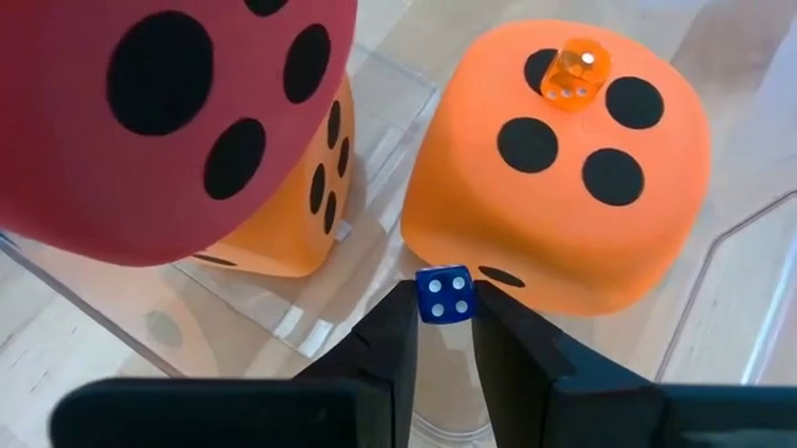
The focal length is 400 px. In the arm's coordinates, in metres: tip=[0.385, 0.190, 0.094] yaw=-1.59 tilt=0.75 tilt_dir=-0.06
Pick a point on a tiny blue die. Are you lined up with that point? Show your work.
Tiny blue die: pixel (445, 296)
Spot straight below the gripper: (439, 298)
Offset right in the picture ≈ 0.000 m
Offset up in the picture ≈ -0.002 m
Picture right, in the arm's axes = (cos(yaw), sin(yaw)) = (cos(-1.59), sin(-1.59)) = (-0.019, -1.000)
Picture up, in the arm's axes = (-sin(yaw), cos(yaw)) = (1.000, -0.019)
Move = offset right · picture right + offset up · picture up = 0.000 · (-0.019, -1.000) + (-0.002) · (1.000, -0.019) = (-0.002, 0.000) m
Goal = tip + move = (0.385, 0.190) + (-0.002, 0.000) = (0.383, 0.190) m
Length of the move = √((-0.002)² + 0.000²) = 0.002 m
Lined up (within 0.02 m)? 0.002 < 0.02, so yes
